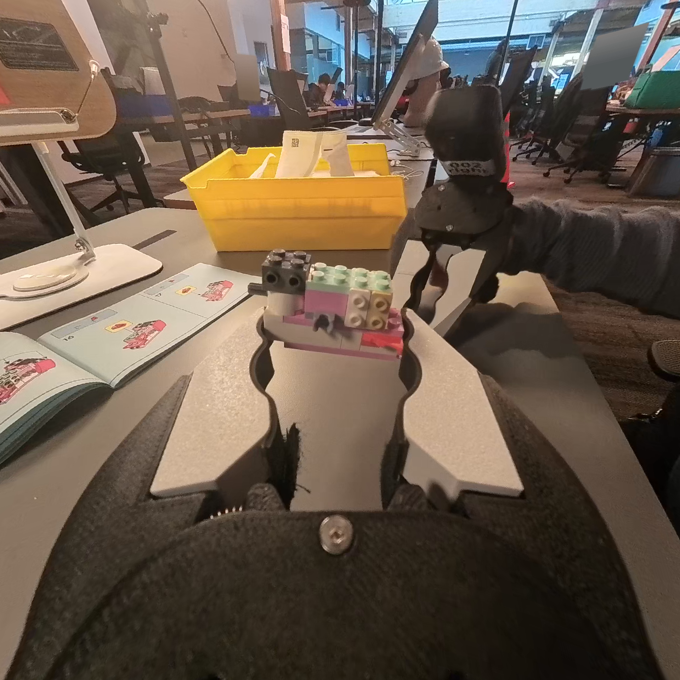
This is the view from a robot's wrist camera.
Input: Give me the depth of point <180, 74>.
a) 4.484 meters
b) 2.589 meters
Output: a
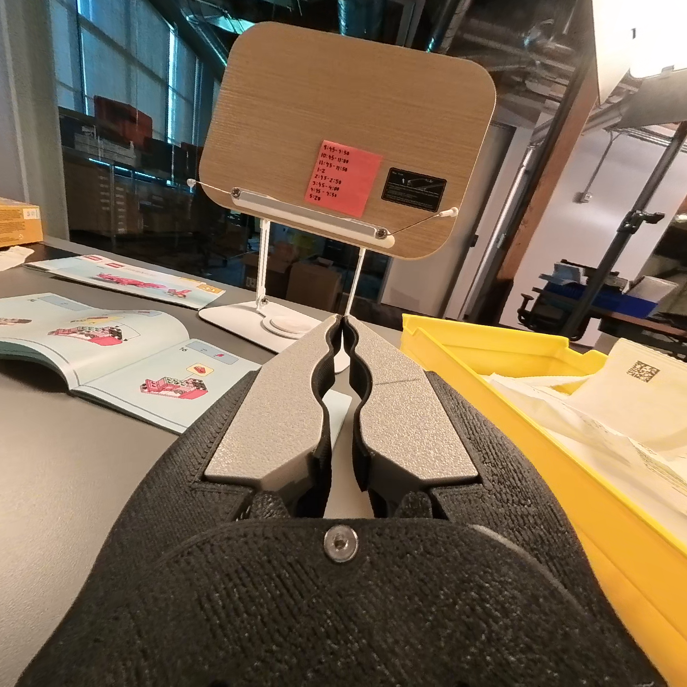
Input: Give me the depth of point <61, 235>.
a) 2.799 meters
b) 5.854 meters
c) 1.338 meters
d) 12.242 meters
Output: a
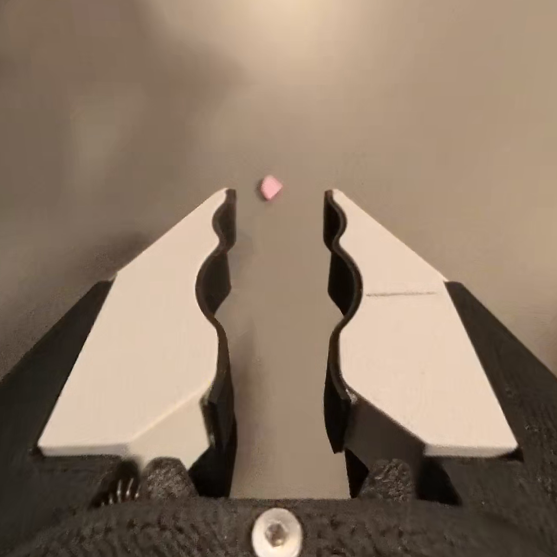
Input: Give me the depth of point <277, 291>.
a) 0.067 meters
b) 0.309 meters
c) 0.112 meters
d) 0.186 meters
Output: d
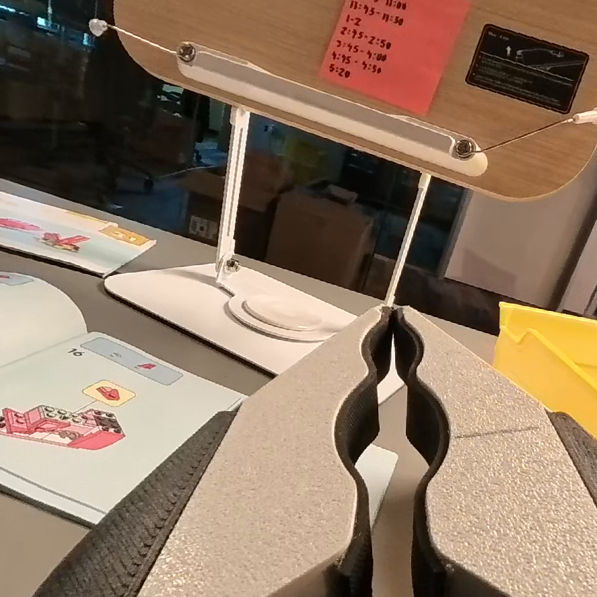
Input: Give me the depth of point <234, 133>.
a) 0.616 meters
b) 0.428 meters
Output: b
